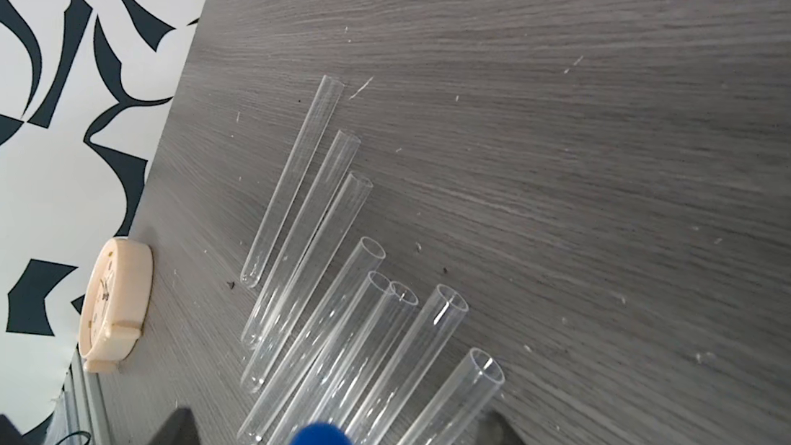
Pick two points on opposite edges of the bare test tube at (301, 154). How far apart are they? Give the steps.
Physical size ≈ 16.2 cm
Edges: (245, 285), (335, 78)
Apparent size = sqrt((335 - 245)^2 + (285 - 78)^2) = 226 px
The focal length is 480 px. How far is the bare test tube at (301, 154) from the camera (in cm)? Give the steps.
Depth = focal length * physical size / apparent size = 480 * 16.2 / 226 = 34.4 cm
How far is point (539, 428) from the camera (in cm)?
17.1
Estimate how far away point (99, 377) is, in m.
0.608
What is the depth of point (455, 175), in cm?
23.4
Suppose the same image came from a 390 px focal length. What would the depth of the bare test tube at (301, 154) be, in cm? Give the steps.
Depth = focal length * physical size / apparent size = 390 * 16.2 / 226 = 28.0 cm
